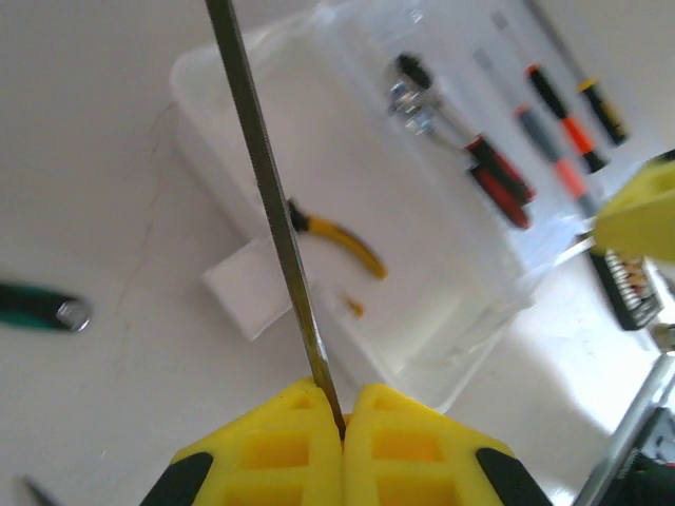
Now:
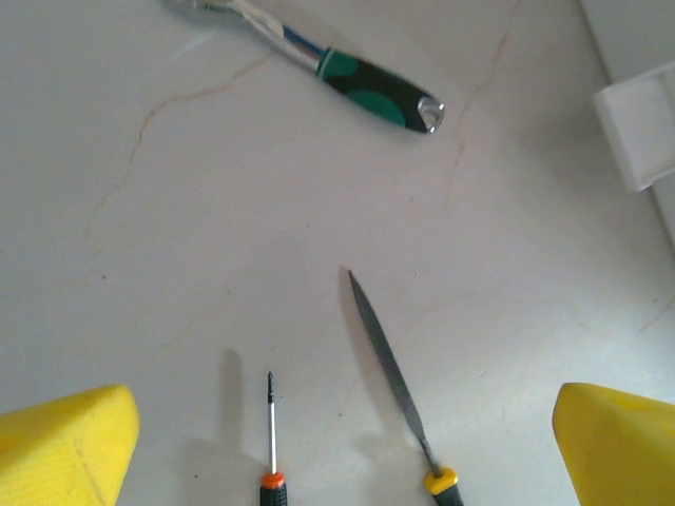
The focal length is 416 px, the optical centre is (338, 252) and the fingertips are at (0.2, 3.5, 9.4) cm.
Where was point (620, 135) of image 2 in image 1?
[227, 305]
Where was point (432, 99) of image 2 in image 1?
[78, 301]
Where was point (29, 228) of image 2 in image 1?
out of view
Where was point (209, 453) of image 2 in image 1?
out of view
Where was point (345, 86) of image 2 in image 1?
out of view
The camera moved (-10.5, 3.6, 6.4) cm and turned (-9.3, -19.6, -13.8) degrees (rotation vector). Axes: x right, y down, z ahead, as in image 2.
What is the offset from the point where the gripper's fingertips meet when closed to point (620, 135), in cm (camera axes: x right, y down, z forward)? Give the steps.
Match in image 1: (227, 305)
Lens distortion: small
With the camera's turn undone = (227, 305) rotated by (9.3, 19.6, 13.8) degrees = (370, 226)
Parallax in x = 370 − 620 = -250 px
Pixels from centre = 370 − 338 = 32 px
Depth = (focal length × move right − pixels from centre × move ahead) / parallax = (416 × (-10.5) − 32 × 6.4) / (-250) = (-4368 − 204.8) / (-250) = -4572.8 / (-250) = 18.3 cm
Right of the camera ≈ 12.6 cm
Down from the camera ≈ -5.2 cm
From the fingertips = (right, down, depth) − fingertips = (12.6, -5.2, 18.3) − (0.2, 3.5, 9.4) = (12.4, -8.7, 8.9) cm
Is that point where the fingertips would close? no
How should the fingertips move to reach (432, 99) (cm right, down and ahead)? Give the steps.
Match in image 1: (78, 301)
Lens distortion: small
With the camera's turn undone = (78, 301) rotated by (9.3, 19.6, 13.8) degrees = (249, 192)
Parallax in x = 249 − 432 = -183 px
Pixels from centre = 249 − 338 = -89 px
Depth = (focal length × move right − pixels from centre × move ahead) / parallax = (416 × (-10.5) − (-89) × 6.4) / (-183) = (-4368 − (-569.6)) / (-183) = -3798.4 / (-183) = 20.8 cm
Right of the camera = (x − centre x) × depth / focal length = (432 − 338) × 20.8 / 416 = 4.7 cm
Down from the camera = (y − centre y) × depth / focal length = (99 − 252) × 20.8 / 416 = -7.7 cm
From the fingertips = (right, down, depth) − fingertips = (4.7, -7.7, 20.8) − (0.2, 3.5, 9.4) = (4.5, -11.2, 11.4) cm
Is that point where the fingertips would close? no
